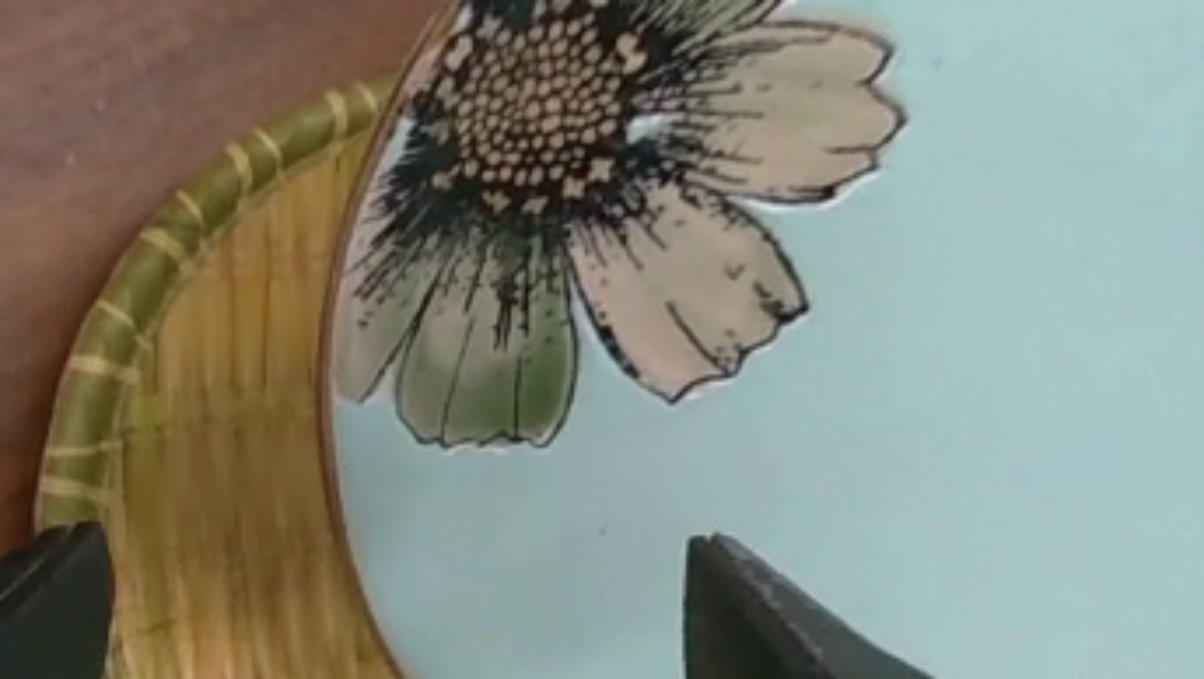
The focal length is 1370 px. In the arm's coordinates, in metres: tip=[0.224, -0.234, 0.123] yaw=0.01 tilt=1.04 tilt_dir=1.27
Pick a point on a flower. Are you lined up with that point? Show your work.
Flower: pixel (610, 89)
Going straight down, the gripper lands at: (145, 538)
Gap right in the picture ~ 0.035 m
Gap up in the picture ~ 0.061 m
Picture right, in the arm's axes = (cos(yaw), sin(yaw)) = (cos(0.01), sin(0.01)) = (1.000, 0.010)
Picture up, in the arm's axes = (-sin(yaw), cos(yaw)) = (-0.010, 1.000)
Move = gap right * picture right + gap up * picture up = 0.035 * (1.000, 0.010) + 0.061 * (-0.010, 1.000) = (0.034, 0.061) m
New position = tip + move = (0.224, -0.234) + (0.034, 0.061) = (0.258, -0.173) m
Distance to move = sqrt(0.034**2 + 0.061**2) = 0.070 m
Lined up (within 0.02 m)? 0.070 >= 0.02, so no
